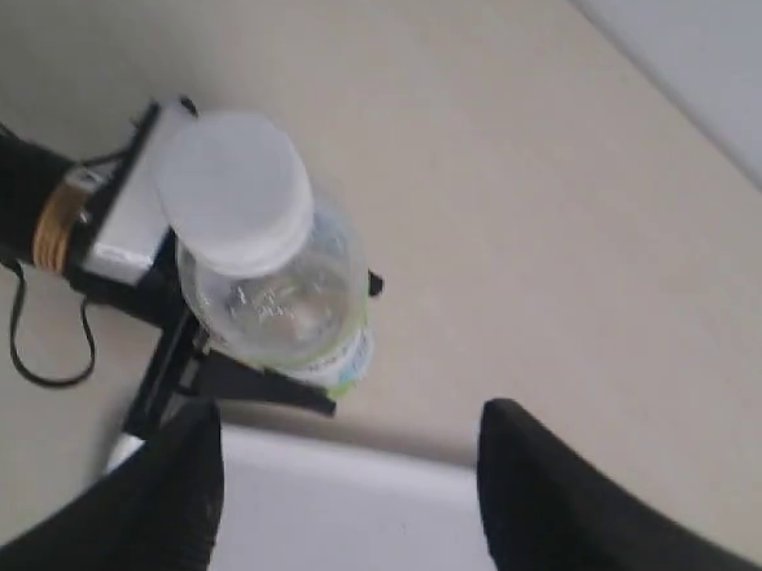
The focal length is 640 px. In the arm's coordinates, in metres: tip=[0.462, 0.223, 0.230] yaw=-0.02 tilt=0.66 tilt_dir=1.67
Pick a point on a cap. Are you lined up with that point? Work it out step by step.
Cap: pixel (233, 193)
Spot straight below the gripper: (375, 460)
Error right in the picture ≈ -0.032 m
Error up in the picture ≈ 0.063 m
Picture right, in the arm's axes = (cos(yaw), sin(yaw)) = (cos(-0.02), sin(-0.02)) = (1.000, -0.020)
Picture up, in the arm's axes = (-sin(yaw), cos(yaw)) = (0.020, 1.000)
Move = error right × picture right + error up × picture up = -0.032 × (1.000, -0.020) + 0.063 × (0.020, 1.000) = (-0.031, 0.064) m
Goal = tip + move = (0.462, 0.223) + (-0.031, 0.064) = (0.431, 0.287) m
Distance to move = √((-0.031)² + 0.064²) = 0.071 m
Lined up (within 0.02 m)? 0.071 ≥ 0.02, so no
